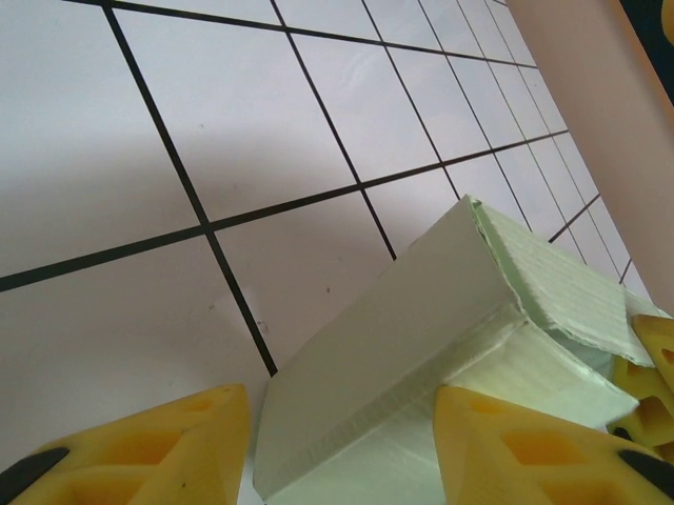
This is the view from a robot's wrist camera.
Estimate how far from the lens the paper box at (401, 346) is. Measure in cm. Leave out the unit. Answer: 10.1
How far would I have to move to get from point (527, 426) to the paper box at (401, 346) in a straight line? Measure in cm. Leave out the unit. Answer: 3.5
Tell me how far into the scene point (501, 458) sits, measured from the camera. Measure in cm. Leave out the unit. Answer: 6.2
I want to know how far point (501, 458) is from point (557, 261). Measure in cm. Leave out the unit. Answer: 8.1
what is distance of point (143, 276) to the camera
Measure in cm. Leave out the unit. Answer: 14.1
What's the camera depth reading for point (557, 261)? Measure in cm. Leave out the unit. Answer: 12.5
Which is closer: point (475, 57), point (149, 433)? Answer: point (149, 433)
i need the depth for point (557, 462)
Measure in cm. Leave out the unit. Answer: 7.0
